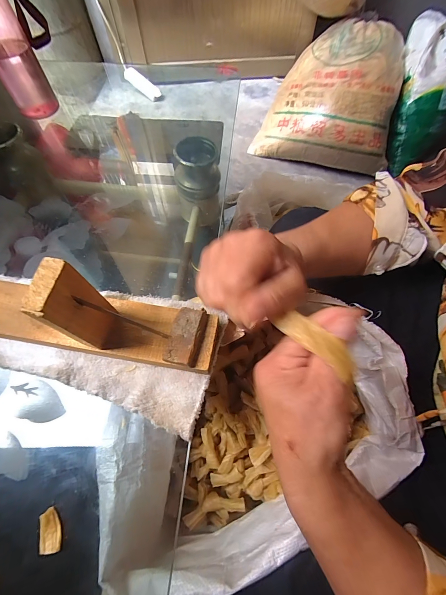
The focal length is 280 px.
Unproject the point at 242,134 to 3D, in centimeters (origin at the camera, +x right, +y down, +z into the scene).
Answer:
(8.4, -69.7, 120.0)

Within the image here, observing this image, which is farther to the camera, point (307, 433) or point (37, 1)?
point (37, 1)

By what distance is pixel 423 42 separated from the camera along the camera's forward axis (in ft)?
3.36

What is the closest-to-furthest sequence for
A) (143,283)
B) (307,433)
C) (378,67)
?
(307,433)
(143,283)
(378,67)

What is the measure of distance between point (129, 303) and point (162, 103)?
1.42m

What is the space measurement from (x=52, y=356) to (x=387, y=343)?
37.5 cm

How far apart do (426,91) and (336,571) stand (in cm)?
136.7

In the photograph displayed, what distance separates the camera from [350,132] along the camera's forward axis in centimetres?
94.6

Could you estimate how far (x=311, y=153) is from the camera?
41.15 inches

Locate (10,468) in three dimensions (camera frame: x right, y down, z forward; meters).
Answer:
(-0.191, 0.153, 0.252)

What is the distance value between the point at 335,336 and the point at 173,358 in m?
0.14

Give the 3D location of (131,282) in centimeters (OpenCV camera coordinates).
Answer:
(-24.0, -4.0, 73.7)

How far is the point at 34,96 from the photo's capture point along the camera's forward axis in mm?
472

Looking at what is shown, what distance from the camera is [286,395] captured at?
18.3 centimetres

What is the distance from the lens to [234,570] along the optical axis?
0.28 metres

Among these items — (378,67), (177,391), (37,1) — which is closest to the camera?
(177,391)

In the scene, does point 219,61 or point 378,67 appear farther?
point 219,61

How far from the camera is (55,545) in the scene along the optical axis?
0.728 feet

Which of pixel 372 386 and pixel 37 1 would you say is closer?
pixel 372 386

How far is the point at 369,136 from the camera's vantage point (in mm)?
949

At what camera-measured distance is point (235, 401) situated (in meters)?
0.40

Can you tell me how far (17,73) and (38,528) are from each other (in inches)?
23.48

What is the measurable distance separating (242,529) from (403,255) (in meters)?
0.36
